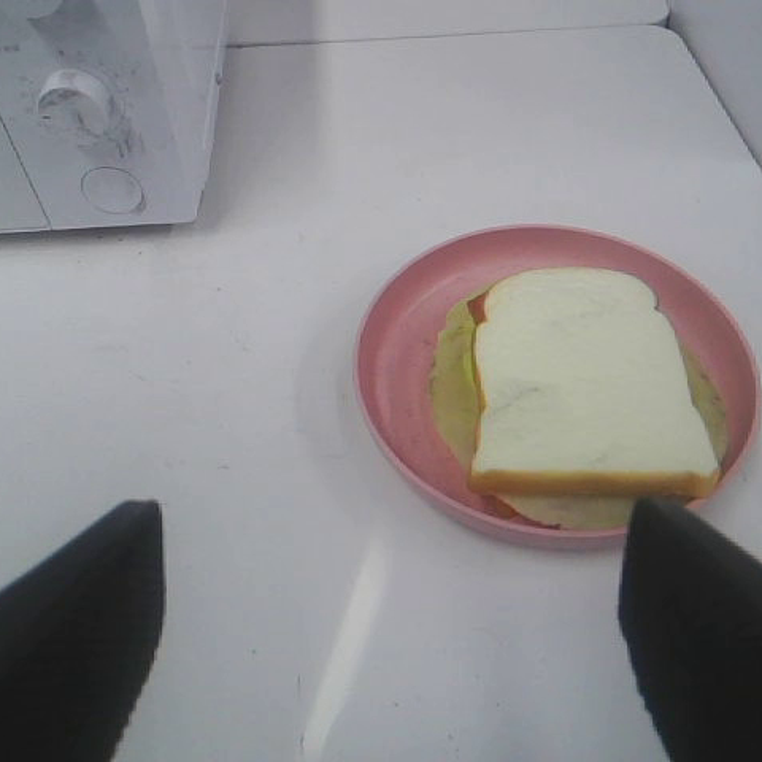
How much should the claw move across and up or down to aim at the white microwave at pixel [43, 115], in metres? Answer: left 0.181 m and up 0.037 m
Where is the pink plate at pixel [404, 321] left-right relative to the gripper fingers, and how far, in metres? Answer: right 0.012 m
In this picture, how far from the camera is the pink plate at pixel [404, 321], in metres? Answer: 0.461 m
Does the TCP fall short of the white microwave at pixel [43, 115] after 0.55 m along its heading? Answer: no
